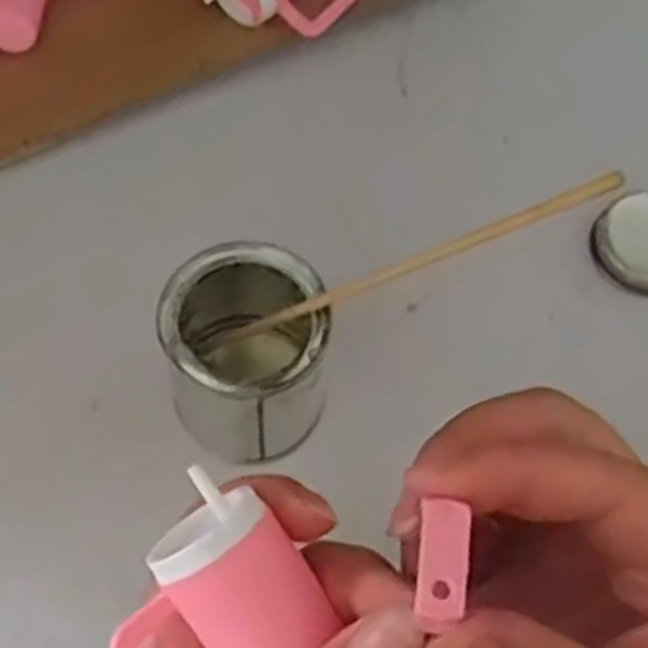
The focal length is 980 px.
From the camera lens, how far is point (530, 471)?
0.203m

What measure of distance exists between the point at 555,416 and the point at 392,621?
0.206ft

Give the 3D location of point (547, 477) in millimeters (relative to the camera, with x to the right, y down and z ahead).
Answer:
(45, 32, 203)

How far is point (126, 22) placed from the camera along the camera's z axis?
0.400 meters

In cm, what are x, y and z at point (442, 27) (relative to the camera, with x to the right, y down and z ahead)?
(4.8, -12.1, 42.1)

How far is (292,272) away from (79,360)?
0.095 meters

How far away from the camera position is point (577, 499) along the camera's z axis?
20.5cm

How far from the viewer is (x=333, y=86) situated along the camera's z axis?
1.362 ft

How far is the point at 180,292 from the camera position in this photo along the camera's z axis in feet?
0.992

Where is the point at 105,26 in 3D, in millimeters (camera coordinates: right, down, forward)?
(-88, -119, 397)

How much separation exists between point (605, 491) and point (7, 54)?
0.962ft

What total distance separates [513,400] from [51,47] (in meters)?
0.257

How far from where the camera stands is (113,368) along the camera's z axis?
350 mm

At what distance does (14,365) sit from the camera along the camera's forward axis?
0.350m

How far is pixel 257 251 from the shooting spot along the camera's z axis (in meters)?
0.308

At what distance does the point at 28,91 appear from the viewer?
38.8 cm

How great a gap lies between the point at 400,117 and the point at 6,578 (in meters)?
0.237
